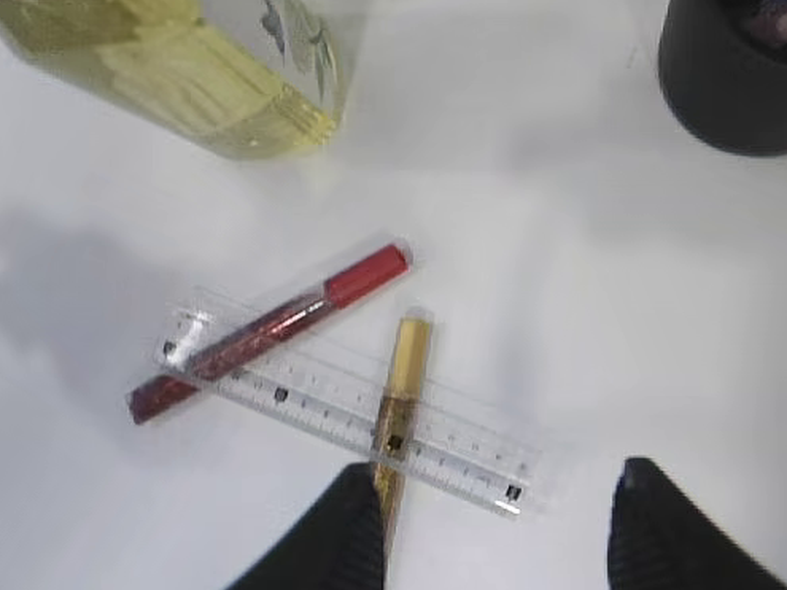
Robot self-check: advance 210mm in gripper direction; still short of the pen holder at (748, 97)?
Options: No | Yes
No
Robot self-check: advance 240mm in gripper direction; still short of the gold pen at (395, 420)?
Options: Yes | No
No
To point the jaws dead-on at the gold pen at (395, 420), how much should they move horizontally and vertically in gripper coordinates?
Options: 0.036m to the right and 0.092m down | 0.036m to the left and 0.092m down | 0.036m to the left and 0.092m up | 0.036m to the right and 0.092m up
0.036m to the left and 0.092m down
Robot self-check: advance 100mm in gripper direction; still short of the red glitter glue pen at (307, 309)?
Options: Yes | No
Yes
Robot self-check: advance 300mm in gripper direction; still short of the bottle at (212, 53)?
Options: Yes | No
No
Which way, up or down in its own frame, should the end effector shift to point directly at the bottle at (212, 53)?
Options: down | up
up
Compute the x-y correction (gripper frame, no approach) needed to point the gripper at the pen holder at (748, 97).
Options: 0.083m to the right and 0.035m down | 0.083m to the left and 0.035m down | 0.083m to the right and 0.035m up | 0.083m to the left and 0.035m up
0.083m to the right and 0.035m up
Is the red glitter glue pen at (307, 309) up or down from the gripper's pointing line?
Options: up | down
down
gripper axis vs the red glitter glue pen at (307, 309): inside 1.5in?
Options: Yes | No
No
